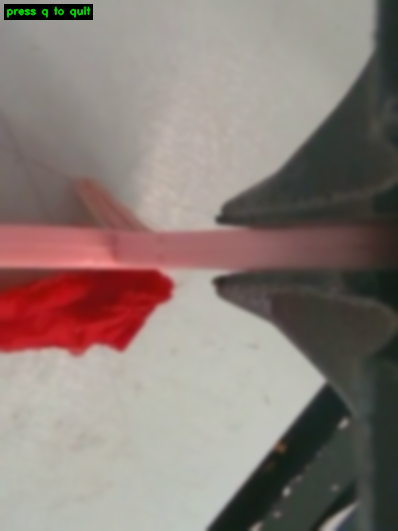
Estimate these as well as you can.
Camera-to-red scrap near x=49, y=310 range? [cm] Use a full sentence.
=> Seen from the camera, the red scrap near x=49, y=310 lies at a depth of 26.2 cm.
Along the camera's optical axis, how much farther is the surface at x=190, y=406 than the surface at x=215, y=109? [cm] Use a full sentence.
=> Subtracting the depth of the surface at x=215, y=109 from that of the surface at x=190, y=406 gives 7.2 cm.
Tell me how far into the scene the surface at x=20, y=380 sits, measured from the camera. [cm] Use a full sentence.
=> The distance from the camera to the surface at x=20, y=380 is 30.0 cm.
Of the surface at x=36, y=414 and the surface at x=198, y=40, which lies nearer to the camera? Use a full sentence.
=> For the surface at x=36, y=414 versus the surface at x=198, y=40, closer to the camera is the surface at x=198, y=40.
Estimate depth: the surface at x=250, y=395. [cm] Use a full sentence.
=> The photo places the surface at x=250, y=395 at a depth of 35.3 cm.
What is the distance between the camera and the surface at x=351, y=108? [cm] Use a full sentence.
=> The surface at x=351, y=108 is at a depth of 8.3 cm.
